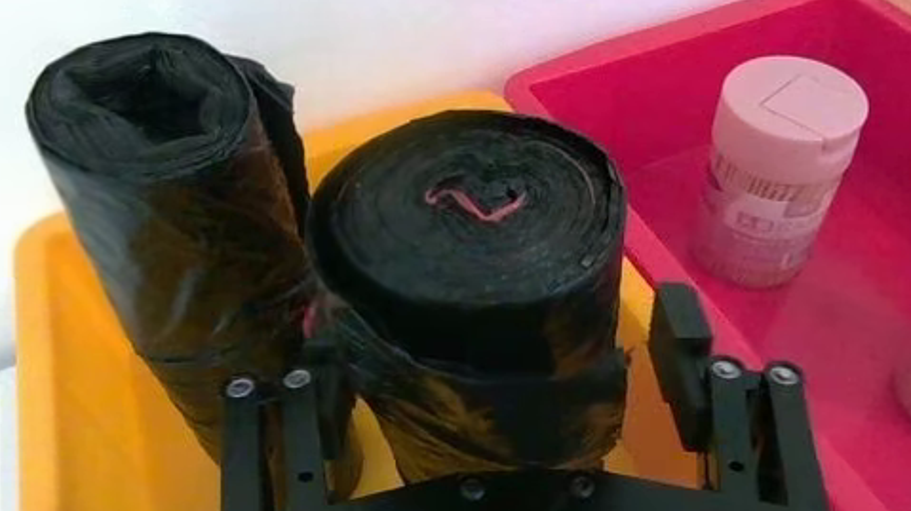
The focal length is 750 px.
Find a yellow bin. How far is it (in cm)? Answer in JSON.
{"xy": [71, 418], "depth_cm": 21.5}
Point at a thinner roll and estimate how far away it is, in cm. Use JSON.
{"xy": [164, 170], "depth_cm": 12.9}
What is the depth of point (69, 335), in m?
0.24
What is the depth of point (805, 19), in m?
0.35
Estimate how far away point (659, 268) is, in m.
0.24
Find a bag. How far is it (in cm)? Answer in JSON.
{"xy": [468, 202], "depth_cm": 11.2}
